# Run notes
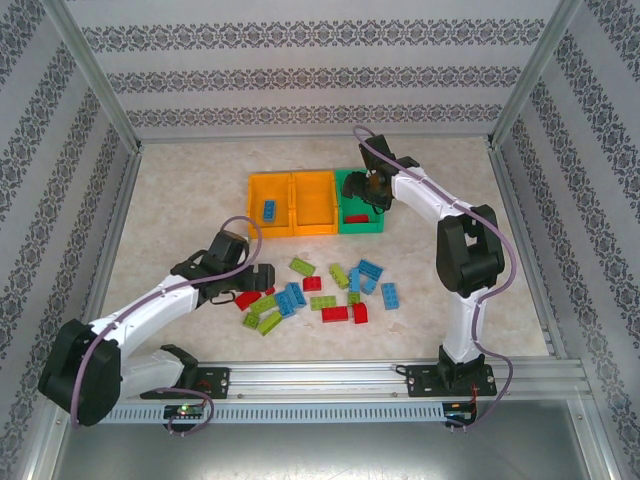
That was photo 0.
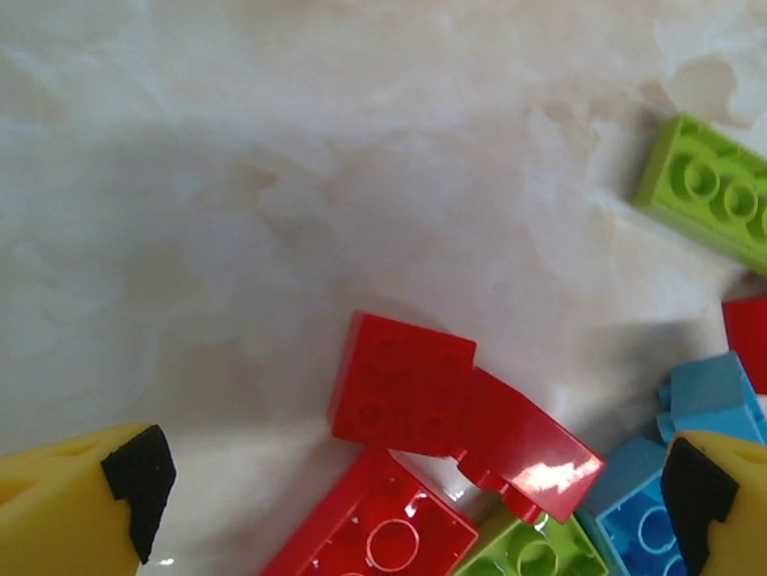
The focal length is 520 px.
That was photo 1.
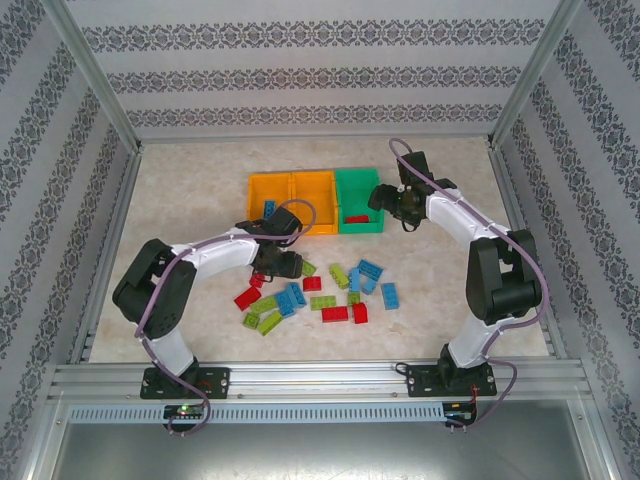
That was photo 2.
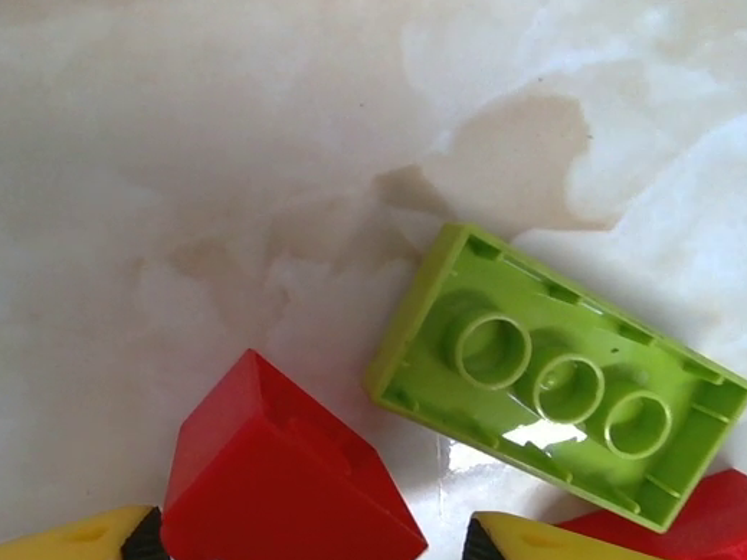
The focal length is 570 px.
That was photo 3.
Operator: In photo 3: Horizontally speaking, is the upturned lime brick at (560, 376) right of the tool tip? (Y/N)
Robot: Y
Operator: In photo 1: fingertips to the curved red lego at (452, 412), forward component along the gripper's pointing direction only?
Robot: It's 3.2 cm.
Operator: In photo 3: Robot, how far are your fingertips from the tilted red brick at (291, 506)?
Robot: 2.0 cm from the fingertips.
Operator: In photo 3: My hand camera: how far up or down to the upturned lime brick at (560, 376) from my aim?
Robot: Nudge it 1.9 cm up.
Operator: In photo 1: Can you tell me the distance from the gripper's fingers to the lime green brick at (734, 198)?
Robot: Looks like 14.4 cm.
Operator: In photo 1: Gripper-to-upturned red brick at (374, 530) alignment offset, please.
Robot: Go 1.0 cm to the left and 4.3 cm down.
